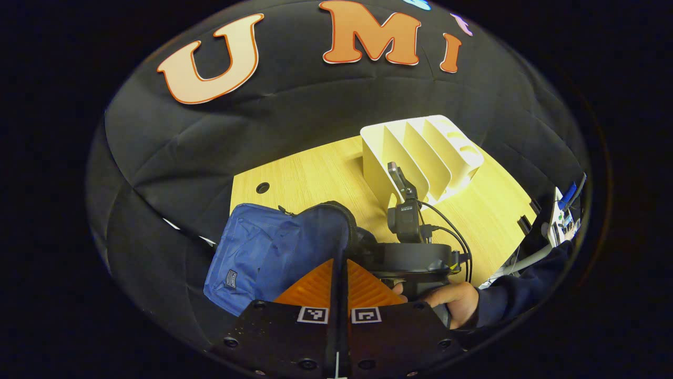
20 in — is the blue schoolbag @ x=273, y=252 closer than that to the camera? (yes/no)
Yes

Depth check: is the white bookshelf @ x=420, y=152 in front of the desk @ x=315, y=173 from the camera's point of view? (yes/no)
Yes

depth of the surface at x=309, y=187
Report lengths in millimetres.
Approximately 577 mm.

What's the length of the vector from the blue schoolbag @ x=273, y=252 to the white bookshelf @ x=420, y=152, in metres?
Close to 0.493 m.

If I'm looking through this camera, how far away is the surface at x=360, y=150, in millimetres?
It's roughly 666 mm from the lens.

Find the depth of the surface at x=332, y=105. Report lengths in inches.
Its depth is about 19.9 in.

